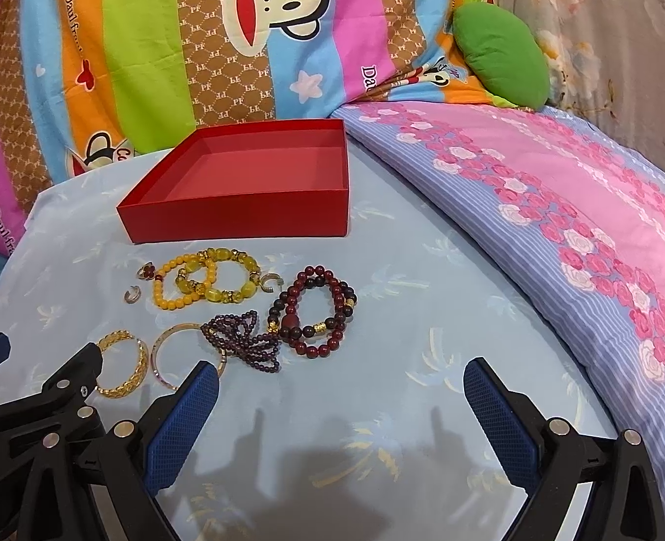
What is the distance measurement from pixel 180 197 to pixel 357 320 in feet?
0.963

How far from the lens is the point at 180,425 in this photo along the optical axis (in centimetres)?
7.5

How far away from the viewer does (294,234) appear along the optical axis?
28.8 cm

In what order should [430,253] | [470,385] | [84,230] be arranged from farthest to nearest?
[84,230], [430,253], [470,385]

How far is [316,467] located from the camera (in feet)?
0.465

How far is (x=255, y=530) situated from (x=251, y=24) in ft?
2.039

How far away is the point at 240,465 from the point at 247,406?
0.126 ft

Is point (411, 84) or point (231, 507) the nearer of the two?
point (231, 507)

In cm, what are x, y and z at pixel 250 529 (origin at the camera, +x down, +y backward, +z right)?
(13.6, -11.3, -4.5)

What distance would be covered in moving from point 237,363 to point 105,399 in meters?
0.112

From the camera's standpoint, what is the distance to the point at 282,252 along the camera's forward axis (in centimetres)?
27.5

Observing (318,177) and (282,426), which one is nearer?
(282,426)

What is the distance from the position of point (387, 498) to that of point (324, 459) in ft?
0.137

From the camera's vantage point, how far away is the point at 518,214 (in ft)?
0.864

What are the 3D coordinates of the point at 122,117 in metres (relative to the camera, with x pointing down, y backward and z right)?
(-0.276, -0.398, -0.377)

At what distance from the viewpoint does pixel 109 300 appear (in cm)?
23.3

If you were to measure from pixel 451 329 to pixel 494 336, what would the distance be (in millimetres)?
35

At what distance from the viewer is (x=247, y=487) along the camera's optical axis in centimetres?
13.2

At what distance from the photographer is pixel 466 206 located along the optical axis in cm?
27.3

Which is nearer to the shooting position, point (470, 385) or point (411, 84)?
point (470, 385)

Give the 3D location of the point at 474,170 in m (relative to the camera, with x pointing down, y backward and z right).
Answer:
(-0.123, -0.329, 0.171)

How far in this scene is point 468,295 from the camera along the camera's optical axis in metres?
0.232

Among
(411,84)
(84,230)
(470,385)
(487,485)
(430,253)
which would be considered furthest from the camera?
(411,84)
